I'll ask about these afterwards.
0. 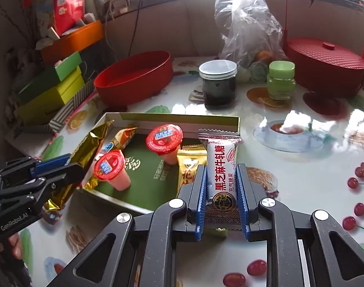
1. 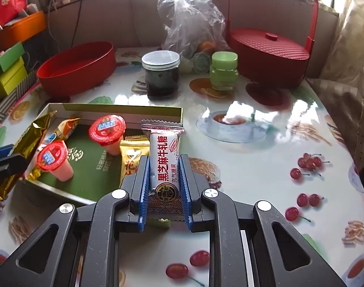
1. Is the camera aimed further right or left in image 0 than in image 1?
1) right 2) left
2
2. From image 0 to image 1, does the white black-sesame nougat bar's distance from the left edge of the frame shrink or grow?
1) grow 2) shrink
2
